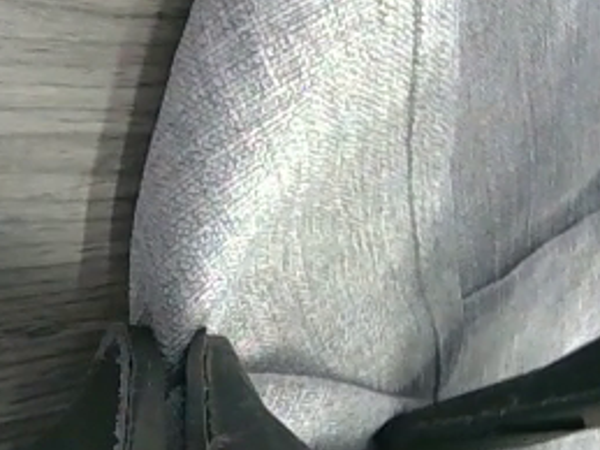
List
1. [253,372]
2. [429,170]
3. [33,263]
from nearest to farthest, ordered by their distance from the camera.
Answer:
[33,263] < [253,372] < [429,170]

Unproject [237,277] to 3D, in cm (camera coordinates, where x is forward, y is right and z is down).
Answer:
(14.8, -1.0, 0.8)

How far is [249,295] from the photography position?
6.14 inches

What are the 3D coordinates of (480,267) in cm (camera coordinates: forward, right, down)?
(21.7, 4.1, 1.0)

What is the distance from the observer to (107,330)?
13.9cm

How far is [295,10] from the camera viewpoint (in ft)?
0.464

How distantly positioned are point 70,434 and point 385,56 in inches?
3.60

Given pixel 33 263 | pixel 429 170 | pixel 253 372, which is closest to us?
pixel 33 263

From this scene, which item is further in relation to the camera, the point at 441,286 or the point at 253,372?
the point at 441,286

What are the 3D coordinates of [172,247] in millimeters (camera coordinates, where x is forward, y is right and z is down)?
(139, -20, 3)

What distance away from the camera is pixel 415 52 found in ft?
0.542

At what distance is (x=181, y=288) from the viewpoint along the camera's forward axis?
139mm

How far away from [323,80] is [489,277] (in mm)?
91

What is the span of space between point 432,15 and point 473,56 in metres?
0.033

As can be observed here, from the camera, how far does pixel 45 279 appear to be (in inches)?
5.32

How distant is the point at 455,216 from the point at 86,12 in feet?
0.334

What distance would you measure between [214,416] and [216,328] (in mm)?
47

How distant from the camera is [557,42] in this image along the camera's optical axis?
0.708ft

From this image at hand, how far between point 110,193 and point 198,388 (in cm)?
4.1

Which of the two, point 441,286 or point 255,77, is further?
point 441,286

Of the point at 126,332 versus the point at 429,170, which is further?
the point at 429,170

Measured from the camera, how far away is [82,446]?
0.090 m

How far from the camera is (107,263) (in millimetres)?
143
